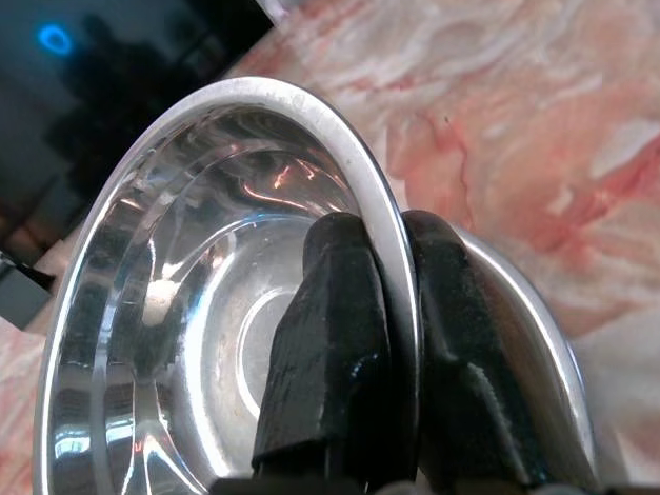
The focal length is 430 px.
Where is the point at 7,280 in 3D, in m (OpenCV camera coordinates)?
(-0.448, 0.046, 0.591)

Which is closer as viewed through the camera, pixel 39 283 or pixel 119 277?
pixel 119 277

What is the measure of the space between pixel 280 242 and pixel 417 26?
332 mm

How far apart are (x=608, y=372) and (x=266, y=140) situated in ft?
0.43

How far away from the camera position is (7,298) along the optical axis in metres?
0.59

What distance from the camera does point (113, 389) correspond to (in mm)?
162

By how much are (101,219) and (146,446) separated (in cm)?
8.4

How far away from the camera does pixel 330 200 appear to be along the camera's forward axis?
0.416 ft

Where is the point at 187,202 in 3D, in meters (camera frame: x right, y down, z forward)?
(-0.053, -0.017, 0.158)

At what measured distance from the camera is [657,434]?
0.12 metres

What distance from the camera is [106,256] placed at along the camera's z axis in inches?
6.31

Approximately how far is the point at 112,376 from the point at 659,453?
0.18 metres

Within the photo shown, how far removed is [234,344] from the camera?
0.516 feet

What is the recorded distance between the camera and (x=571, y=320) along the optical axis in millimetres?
154

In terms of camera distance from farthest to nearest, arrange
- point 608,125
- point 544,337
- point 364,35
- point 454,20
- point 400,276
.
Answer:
point 364,35 > point 454,20 > point 608,125 > point 544,337 > point 400,276

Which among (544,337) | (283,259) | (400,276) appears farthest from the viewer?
(283,259)

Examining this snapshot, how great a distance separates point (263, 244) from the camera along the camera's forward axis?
0.507 ft

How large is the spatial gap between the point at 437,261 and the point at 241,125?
79mm

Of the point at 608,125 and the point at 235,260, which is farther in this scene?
the point at 608,125

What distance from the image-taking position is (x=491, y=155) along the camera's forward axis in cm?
23.0

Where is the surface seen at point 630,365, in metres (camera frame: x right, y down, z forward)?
(0.096, 0.038, 0.135)

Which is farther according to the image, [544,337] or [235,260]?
[235,260]

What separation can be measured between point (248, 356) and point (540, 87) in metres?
0.21
